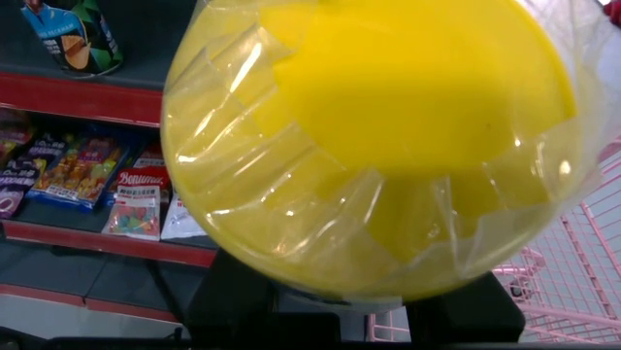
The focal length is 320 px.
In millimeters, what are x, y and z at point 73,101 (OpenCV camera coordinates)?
(-266, -87, 361)

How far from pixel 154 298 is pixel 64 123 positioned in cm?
57.5

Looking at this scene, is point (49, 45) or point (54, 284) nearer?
point (49, 45)

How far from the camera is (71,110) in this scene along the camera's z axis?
1.202 feet

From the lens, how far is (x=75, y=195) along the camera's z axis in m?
0.713

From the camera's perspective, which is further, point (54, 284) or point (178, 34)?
point (54, 284)

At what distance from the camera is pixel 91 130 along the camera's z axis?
32.29 inches

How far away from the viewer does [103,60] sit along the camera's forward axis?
0.343m

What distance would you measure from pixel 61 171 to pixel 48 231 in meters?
0.140

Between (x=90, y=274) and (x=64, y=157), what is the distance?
46.6 cm

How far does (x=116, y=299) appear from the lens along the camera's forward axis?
1.004 meters

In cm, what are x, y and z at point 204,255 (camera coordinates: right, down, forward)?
(-22.4, 16.8, 69.2)

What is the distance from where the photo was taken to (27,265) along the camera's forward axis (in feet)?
3.399

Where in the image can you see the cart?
(569, 291)

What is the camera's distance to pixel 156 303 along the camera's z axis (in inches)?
39.70

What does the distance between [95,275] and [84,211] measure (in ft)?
1.453

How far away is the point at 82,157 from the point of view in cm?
77.2

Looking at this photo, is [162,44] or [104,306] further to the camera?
[104,306]
